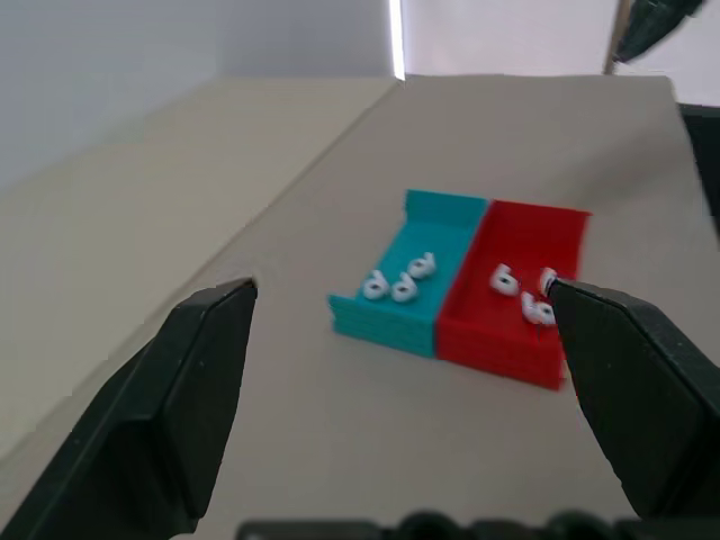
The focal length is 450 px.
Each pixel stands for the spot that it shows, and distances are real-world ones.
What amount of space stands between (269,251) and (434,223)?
0.144 m

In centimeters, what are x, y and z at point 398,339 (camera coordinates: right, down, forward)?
(2.4, 4.1, 27.2)

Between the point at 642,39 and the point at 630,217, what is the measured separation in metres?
0.138

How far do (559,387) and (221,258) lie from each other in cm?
28.1

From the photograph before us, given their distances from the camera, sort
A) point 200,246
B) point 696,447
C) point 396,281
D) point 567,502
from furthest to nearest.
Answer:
point 200,246, point 396,281, point 567,502, point 696,447

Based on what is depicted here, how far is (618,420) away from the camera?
76 mm

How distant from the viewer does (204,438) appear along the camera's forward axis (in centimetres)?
7.0

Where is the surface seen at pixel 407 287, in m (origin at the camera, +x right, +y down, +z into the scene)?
(0.033, 0.011, 0.307)

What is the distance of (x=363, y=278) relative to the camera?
13.33 inches

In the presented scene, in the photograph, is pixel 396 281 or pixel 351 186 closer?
pixel 396 281

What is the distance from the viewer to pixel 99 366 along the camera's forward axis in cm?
29.8

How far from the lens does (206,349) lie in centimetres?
7.1

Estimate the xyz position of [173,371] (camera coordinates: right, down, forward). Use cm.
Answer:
(-2.7, 1.4, 6.4)

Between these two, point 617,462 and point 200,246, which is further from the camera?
point 200,246

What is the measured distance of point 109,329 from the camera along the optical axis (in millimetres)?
326

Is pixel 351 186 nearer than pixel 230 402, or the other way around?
pixel 230 402

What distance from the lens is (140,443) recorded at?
60 millimetres

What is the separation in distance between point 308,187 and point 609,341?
417 mm

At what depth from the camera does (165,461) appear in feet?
0.204

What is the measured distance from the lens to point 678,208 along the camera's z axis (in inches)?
14.36

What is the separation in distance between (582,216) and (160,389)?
33.0 cm

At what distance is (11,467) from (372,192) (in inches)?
13.55

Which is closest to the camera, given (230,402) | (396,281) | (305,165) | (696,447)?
(696,447)
